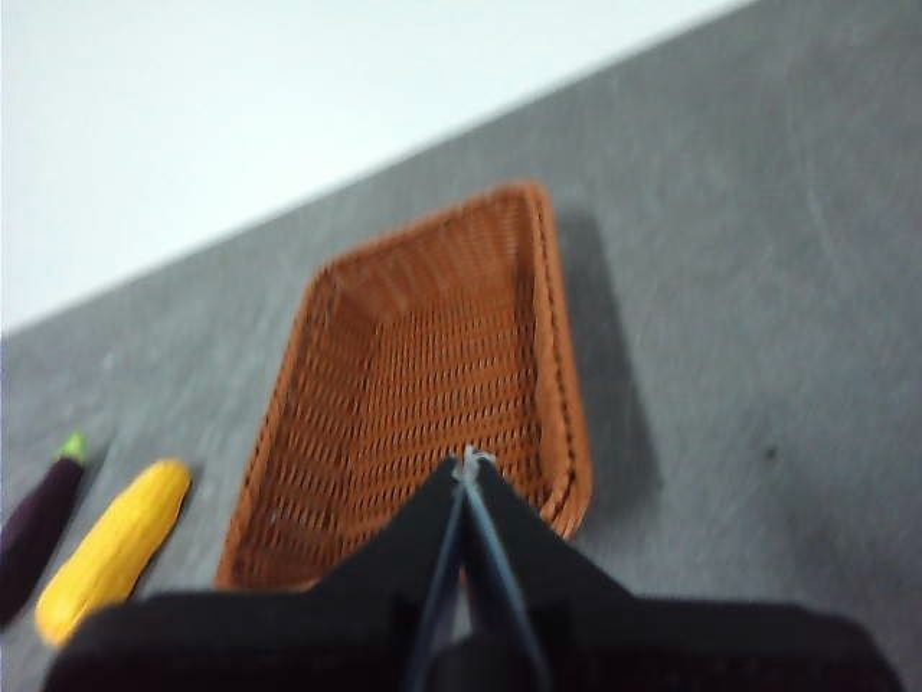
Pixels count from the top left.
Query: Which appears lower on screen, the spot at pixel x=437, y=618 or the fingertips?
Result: The spot at pixel x=437, y=618 is lower in the image.
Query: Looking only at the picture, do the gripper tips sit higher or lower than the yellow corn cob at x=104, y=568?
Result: The gripper tips are higher in the picture.
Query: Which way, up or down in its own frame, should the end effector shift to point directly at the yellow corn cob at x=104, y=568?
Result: To aim directly at the yellow corn cob at x=104, y=568, the end effector must shift, in its own frame, down.
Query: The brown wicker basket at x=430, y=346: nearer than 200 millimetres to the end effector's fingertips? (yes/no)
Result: no
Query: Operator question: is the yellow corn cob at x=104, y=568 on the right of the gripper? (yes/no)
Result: no
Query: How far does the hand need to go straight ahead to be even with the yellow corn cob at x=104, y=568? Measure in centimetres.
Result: 22.4 centimetres more.
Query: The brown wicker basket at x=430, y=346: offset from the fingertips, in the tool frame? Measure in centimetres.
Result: Move 2.9 centimetres left, 9.3 centimetres down and 30.7 centimetres forward.
